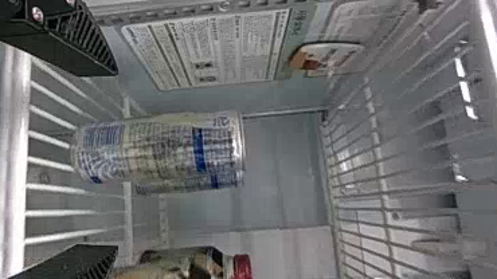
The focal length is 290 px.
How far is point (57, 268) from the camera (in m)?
0.135
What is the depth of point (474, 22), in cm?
16.6
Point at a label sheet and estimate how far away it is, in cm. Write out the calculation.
Position in the image: (211, 54)
Edges: (137, 57), (281, 43)
Size in the image = √((281 − 137)² + (57 − 43)²) = 145 px
Real size ≈ 14.1 cm
Distance from the camera = focal length × real size / size in the image = 290 × 14.1 / 145 = 28.2 cm
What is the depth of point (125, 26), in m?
0.234
